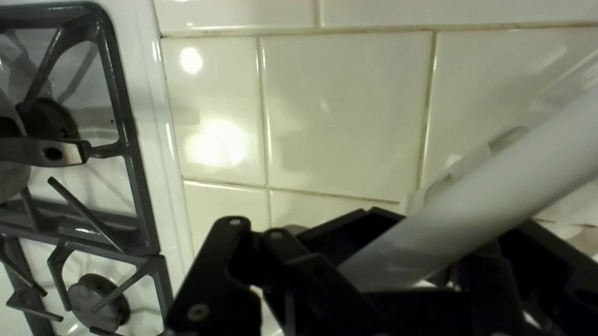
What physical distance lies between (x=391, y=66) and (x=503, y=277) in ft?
0.498

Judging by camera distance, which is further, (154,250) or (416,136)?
(154,250)

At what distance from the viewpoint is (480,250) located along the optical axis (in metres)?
0.109

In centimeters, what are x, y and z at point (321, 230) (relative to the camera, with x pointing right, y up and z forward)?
(0.7, -2.2, 12.5)

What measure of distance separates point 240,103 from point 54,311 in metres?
0.422

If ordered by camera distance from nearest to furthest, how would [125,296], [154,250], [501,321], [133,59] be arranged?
[501,321], [133,59], [154,250], [125,296]

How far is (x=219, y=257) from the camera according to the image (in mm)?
108

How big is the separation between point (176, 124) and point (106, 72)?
7.2 cm

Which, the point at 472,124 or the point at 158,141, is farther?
the point at 158,141

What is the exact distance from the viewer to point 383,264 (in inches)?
4.13

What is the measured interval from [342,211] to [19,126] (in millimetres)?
293

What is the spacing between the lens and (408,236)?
118 millimetres

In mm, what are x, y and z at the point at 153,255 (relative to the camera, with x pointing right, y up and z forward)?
(-149, -85, 345)

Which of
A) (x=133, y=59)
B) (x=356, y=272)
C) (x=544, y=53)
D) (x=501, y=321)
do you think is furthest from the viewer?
(x=133, y=59)

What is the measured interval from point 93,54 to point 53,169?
0.490 ft

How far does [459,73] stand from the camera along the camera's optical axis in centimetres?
19.9

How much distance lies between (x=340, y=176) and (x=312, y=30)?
0.100 m

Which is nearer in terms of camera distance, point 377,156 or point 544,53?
point 544,53

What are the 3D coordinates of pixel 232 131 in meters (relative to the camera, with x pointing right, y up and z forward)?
(-0.052, 0.029, 0.261)

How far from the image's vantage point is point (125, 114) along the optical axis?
29.2 cm

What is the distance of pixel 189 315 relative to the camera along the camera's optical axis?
84 mm

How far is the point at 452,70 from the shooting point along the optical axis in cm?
20.0

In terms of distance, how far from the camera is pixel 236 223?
13.3 cm
